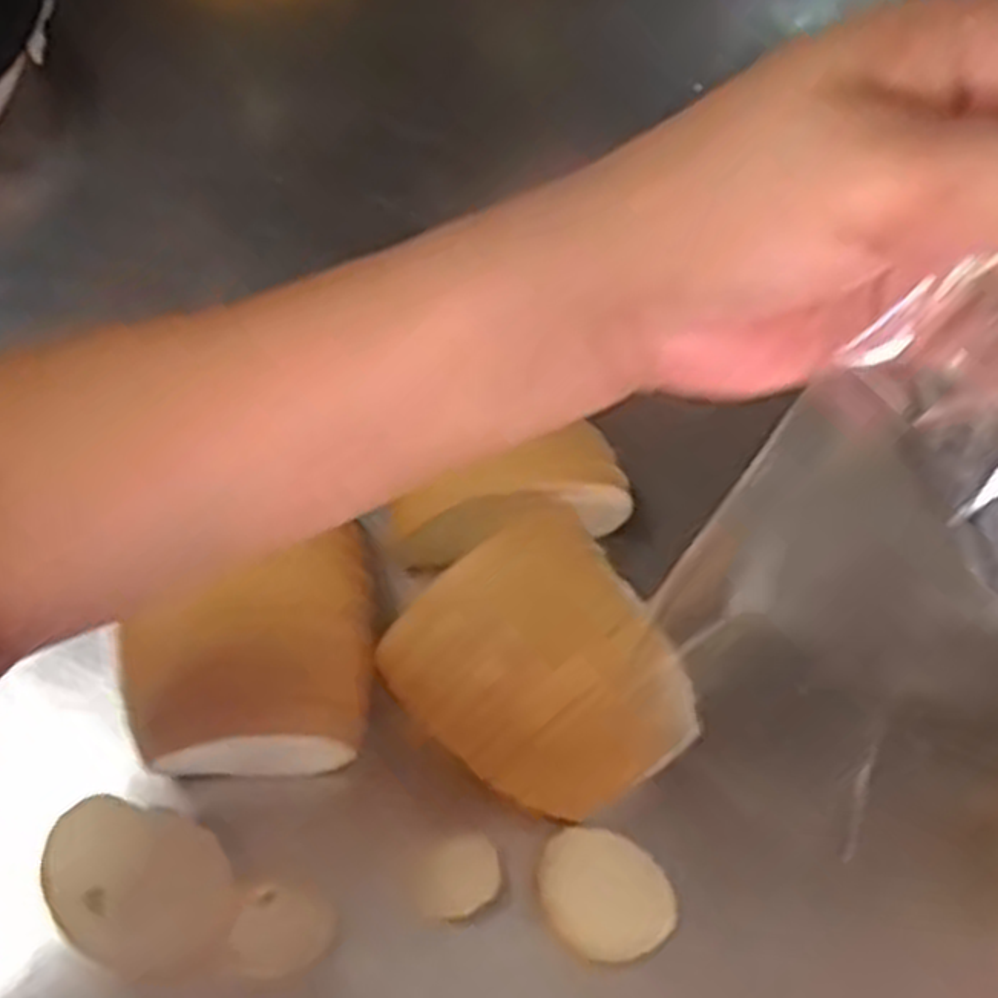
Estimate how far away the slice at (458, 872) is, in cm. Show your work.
Edge pixels: (413, 877), (502, 877)
Actual size ~ 3.9 cm
Apparent size = 502 - 413 = 89 px
Focal length ~ 1180 px
Distance from the camera = focal length * actual size / apparent size = 1180 * 3.9 / 89 = 51.7 cm
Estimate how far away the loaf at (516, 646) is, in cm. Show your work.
Edge pixels: (455, 562), (627, 794)
Actual size ~ 12.8 cm
Apparent size = sqrt((627 - 455)**2 + (794 - 562)**2) = 289 px
Distance from the camera = focal length * actual size / apparent size = 1180 * 12.8 / 289 = 52.3 cm
